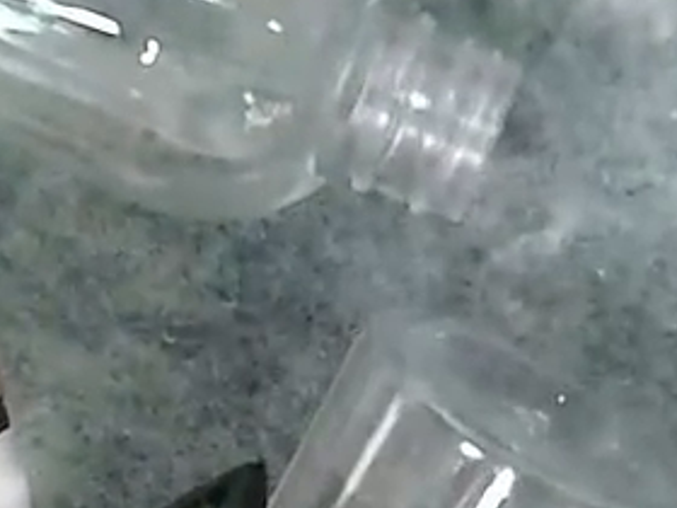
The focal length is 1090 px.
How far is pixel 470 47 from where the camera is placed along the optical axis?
146 millimetres

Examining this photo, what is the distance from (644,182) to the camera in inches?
5.64

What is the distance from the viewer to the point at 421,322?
15.1 cm

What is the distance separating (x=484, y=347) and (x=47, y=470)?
6.9cm

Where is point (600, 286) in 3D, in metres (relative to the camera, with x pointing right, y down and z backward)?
(0.035, 0.004, -0.146)

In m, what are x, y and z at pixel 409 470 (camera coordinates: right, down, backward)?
(0.010, 0.031, -0.153)

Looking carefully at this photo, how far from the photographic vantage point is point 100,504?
165mm

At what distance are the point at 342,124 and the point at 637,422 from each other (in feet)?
0.188

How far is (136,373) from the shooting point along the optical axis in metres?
0.161

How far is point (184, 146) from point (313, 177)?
1.8 centimetres

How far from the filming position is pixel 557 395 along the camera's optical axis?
0.487ft

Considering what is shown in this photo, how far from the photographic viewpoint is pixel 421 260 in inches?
5.92

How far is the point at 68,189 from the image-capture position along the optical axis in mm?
159

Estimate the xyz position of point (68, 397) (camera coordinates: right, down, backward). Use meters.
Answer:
(-0.040, 0.022, -0.164)

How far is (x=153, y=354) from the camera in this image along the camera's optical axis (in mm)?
160

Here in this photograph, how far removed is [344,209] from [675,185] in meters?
0.045

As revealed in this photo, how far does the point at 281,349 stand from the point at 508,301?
3.3cm

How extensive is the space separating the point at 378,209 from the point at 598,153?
0.100 feet
